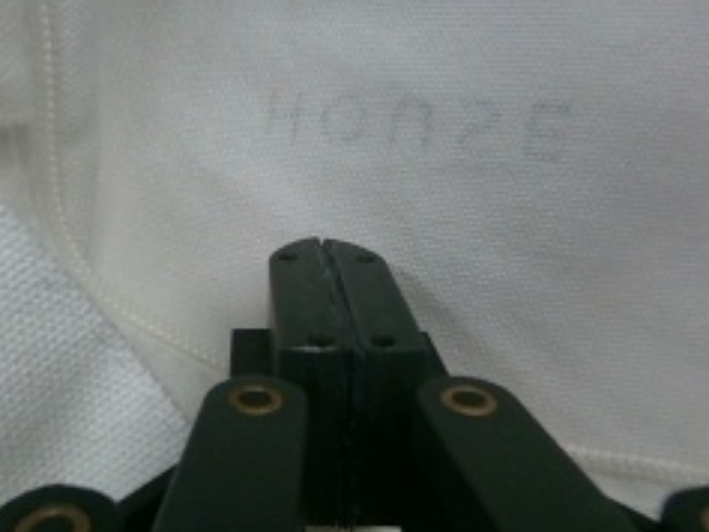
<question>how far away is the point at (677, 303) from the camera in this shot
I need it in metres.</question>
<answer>0.117 metres</answer>
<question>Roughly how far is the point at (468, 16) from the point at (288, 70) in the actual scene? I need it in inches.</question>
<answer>1.4 inches</answer>
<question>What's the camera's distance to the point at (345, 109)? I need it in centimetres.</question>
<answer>12.8 centimetres</answer>
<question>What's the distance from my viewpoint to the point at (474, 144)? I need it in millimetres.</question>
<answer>121 millimetres</answer>
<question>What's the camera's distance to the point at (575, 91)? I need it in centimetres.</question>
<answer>11.6 centimetres</answer>
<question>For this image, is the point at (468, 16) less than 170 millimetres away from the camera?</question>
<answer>Yes</answer>
